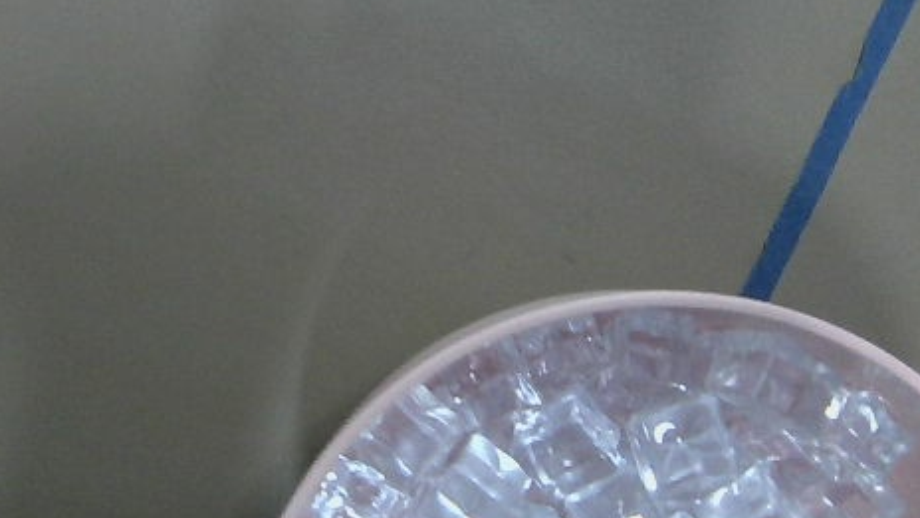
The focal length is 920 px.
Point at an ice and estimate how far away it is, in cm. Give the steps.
Location: (566, 445)
Endpoints: (528, 465), (612, 420)
Size in pixels = sqrt((612 - 528)**2 + (465 - 420)**2) = 95 px
Real size ~ 2.7 cm
Depth = focal length * real size / size in pixels = 920 * 2.7 / 95 = 26.1 cm
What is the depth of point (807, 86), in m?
0.309
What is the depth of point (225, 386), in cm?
31.2
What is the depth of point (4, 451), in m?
0.313
